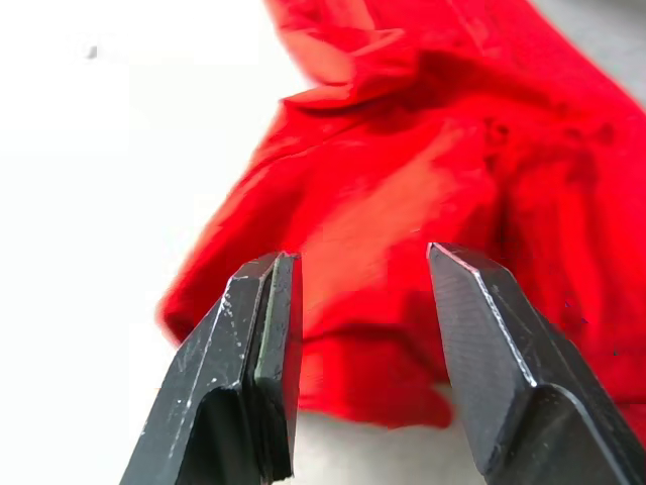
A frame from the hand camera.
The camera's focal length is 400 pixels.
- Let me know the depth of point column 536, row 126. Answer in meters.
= 0.180
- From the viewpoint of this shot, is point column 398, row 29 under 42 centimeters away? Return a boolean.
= true
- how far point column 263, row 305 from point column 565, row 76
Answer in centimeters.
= 21.1
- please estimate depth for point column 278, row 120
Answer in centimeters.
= 17.7
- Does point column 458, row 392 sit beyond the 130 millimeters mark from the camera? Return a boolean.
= false
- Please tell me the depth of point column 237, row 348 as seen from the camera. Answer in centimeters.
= 6.1
